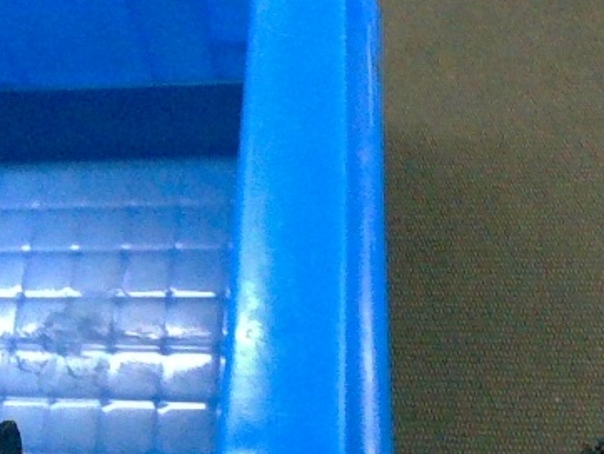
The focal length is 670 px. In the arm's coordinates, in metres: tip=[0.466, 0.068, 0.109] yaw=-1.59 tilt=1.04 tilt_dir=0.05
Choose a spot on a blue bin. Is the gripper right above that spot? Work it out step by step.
Blue bin: pixel (35, 151)
Spot straight below the gripper: (296, 439)
Error right in the image ≈ -0.119 m
Error up in the image ≈ 0.171 m
Image right, in the arm's axes = (cos(yaw), sin(yaw)) = (cos(-1.59), sin(-1.59)) = (-0.019, -1.000)
Image up, in the arm's axes = (-sin(yaw), cos(yaw)) = (1.000, -0.019)
Move = error right × image right + error up × image up = -0.119 × (-0.019, -1.000) + 0.171 × (1.000, -0.019) = (0.173, 0.116) m
New position = tip + move = (0.466, 0.068) + (0.173, 0.116) = (0.639, 0.184) m
Distance to move = √(0.173² + 0.116²) = 0.208 m
Lined up (within 0.02 m)? 0.208 ≥ 0.02, so no
